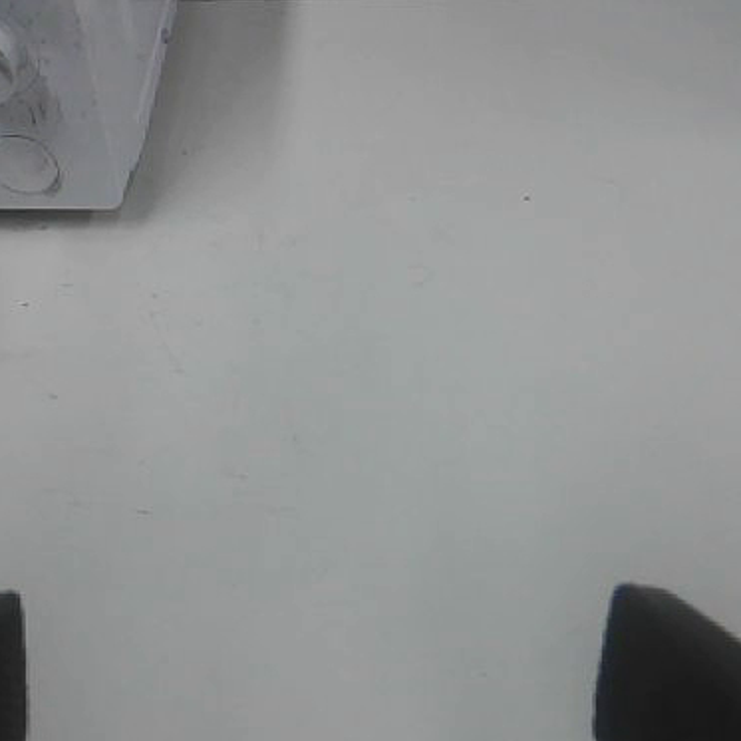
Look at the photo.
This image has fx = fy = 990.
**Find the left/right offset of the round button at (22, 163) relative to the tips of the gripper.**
13.8 centimeters left

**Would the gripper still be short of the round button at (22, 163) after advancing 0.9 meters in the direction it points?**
no

